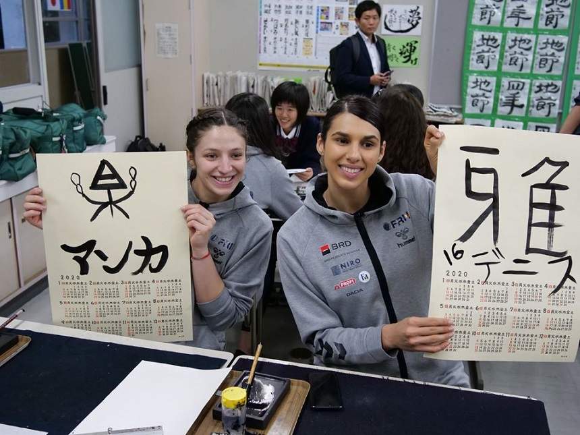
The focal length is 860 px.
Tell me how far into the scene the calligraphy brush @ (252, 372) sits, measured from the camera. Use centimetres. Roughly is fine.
186

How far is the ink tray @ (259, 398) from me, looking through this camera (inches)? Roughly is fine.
73

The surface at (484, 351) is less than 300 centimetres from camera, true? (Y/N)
Y

